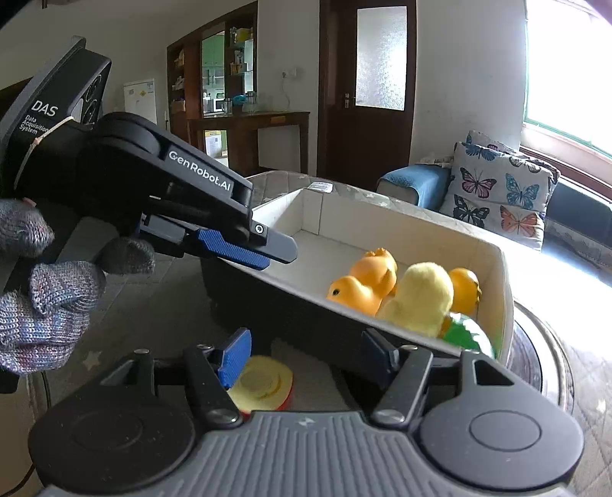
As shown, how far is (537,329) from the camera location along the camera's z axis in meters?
0.250

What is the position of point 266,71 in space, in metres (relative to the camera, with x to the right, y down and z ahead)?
(-0.383, -1.886, 2.294)

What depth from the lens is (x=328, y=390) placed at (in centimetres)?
20.8

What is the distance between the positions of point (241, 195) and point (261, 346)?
0.513 feet

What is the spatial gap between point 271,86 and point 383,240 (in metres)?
2.646

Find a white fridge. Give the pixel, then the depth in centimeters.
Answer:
(140, 100), 300.9 centimeters

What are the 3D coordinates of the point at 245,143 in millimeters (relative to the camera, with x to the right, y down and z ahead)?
(-619, -1259, 2711)

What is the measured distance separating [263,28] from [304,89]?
2.954ft

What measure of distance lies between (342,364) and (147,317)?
0.206 metres

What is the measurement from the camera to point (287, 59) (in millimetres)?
2101

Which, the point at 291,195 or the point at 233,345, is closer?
the point at 233,345

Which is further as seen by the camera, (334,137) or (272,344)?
(334,137)

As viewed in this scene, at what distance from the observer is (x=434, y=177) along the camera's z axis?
129.1cm

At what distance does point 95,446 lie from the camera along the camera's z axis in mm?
37

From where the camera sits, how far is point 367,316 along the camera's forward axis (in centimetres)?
18.1

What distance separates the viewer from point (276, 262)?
346 mm

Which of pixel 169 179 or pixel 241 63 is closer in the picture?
pixel 169 179

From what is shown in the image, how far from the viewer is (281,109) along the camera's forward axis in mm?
2394
